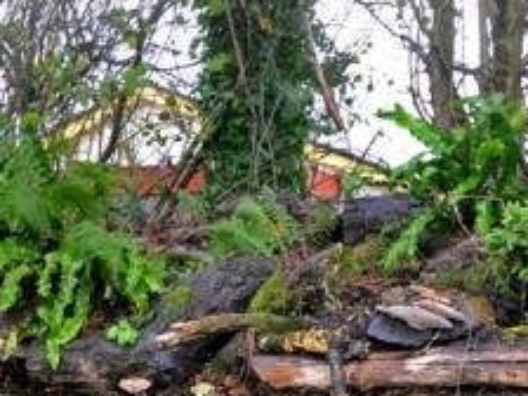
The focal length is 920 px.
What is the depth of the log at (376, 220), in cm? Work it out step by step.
Edges: (339, 236), (416, 202)
Actual size ≈ 37.8 cm
Size in the image = √((416 − 339)² + (236 − 202)²) = 84 px
Depth = focal length × actual size ÷ size in the image = 920 × 37.8 ÷ 84 = 414.0 cm
